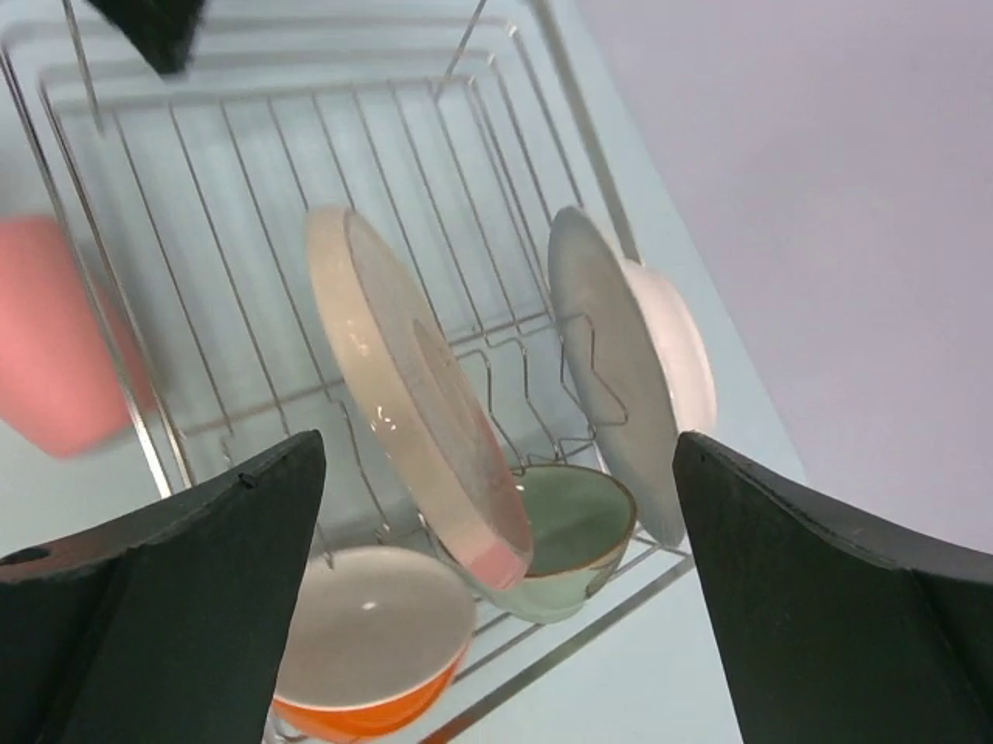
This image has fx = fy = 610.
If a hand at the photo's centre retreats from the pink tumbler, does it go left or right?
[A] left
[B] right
[B] right
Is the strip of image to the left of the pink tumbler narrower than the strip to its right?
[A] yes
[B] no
[A] yes
